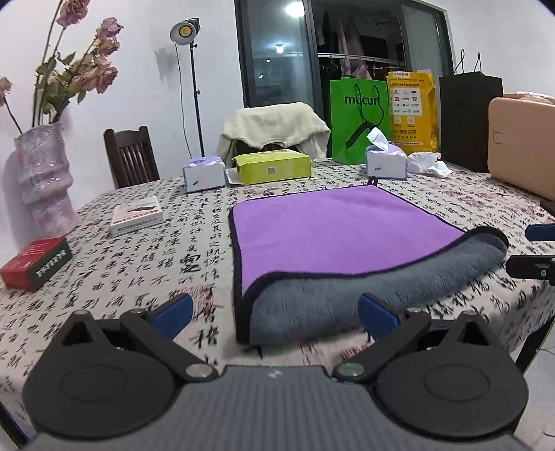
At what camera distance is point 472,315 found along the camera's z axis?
73mm

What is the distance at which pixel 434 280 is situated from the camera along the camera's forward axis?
7.48 inches

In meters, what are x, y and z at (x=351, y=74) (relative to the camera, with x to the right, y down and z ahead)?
(0.987, -2.056, 2.830)

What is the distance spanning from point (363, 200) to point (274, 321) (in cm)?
31.2

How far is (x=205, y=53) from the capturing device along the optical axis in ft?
5.286

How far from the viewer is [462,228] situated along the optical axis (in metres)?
0.296

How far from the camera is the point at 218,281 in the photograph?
9.77 inches

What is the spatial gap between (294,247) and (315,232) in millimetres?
46

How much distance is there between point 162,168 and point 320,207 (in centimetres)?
134.9

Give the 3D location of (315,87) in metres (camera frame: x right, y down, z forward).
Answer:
(0.354, -1.276, 2.032)

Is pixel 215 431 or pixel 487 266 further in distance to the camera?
pixel 487 266

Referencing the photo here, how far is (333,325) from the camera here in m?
0.170

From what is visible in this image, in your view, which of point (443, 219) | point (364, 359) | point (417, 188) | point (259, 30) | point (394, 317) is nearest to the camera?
point (364, 359)

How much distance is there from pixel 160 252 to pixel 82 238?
21.8cm

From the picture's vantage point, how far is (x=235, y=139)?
1.411 m

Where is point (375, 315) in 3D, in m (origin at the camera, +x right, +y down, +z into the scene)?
(0.047, 0.040, 0.113)

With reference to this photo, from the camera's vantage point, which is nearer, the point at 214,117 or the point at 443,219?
the point at 443,219

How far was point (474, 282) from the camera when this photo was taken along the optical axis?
194 mm

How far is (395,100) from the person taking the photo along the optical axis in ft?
2.315

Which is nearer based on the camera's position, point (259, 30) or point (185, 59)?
point (185, 59)

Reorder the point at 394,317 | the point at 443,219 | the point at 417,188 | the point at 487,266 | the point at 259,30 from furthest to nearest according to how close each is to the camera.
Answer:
the point at 259,30 > the point at 417,188 > the point at 443,219 > the point at 487,266 > the point at 394,317

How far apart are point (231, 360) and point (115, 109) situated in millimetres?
1164

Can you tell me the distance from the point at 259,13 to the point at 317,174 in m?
2.092
